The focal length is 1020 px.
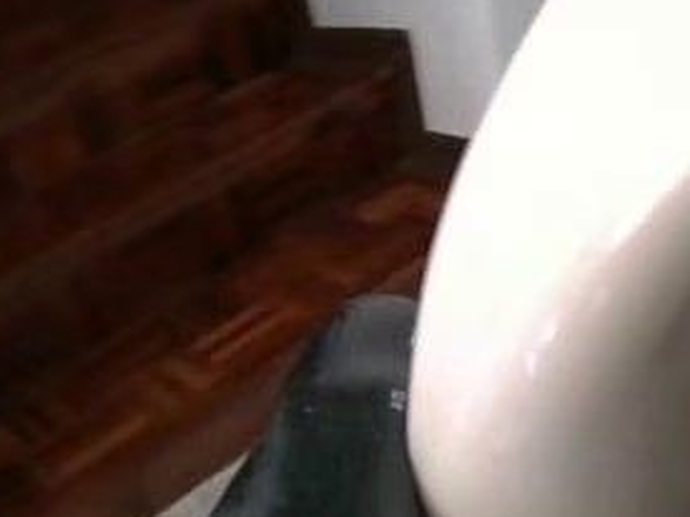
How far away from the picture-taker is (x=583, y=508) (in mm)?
57

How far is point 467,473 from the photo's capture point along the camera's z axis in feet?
0.20

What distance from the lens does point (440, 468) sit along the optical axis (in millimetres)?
61

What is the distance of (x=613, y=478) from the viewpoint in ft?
0.18

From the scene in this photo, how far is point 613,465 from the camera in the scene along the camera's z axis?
0.06 m

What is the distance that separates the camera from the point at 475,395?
0.190 ft
